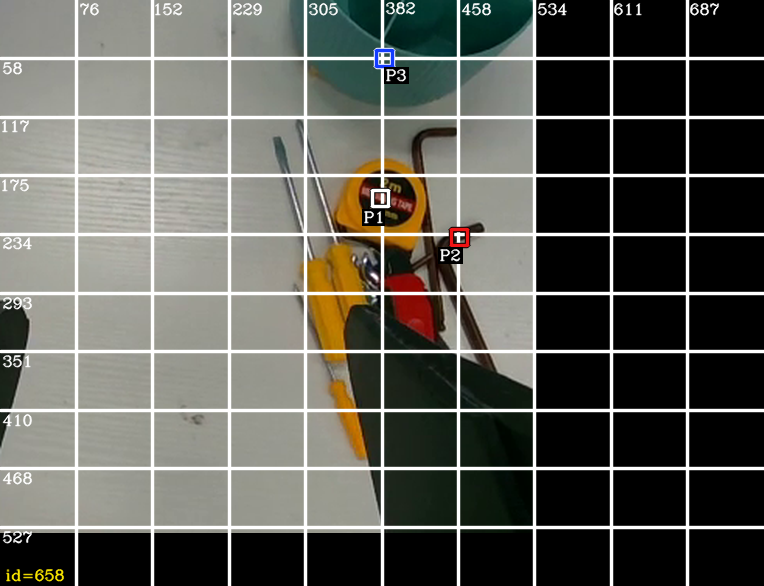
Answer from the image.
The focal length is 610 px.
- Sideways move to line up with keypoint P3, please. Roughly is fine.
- right by 4 inches
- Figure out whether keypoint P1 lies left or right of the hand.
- right
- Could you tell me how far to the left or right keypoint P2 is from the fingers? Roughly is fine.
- right by 7 inches
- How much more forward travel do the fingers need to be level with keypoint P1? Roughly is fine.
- 8 inches
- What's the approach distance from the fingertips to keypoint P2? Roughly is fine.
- 7 inches
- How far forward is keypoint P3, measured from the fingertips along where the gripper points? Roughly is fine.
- 9 inches
